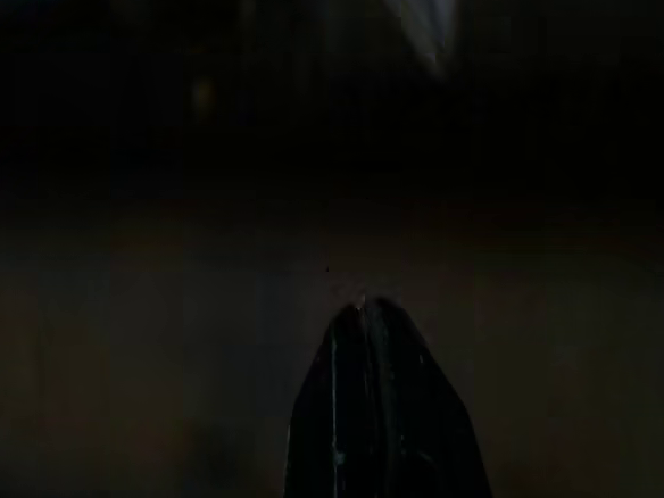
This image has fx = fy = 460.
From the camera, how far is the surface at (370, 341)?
0.091 meters

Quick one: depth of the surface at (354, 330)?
0.094 meters

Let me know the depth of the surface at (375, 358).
0.085 meters

